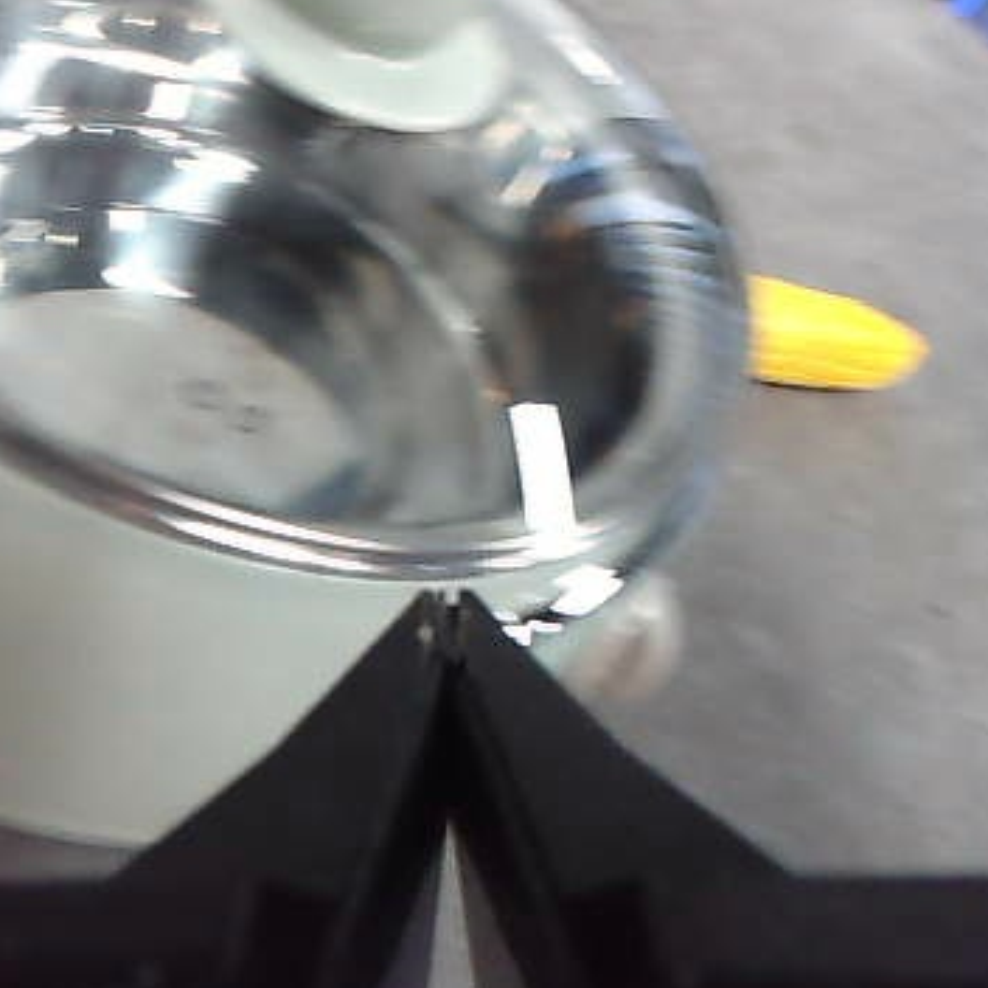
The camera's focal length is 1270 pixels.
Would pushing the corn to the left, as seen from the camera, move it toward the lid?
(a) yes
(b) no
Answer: a
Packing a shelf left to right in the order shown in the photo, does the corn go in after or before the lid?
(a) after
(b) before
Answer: a
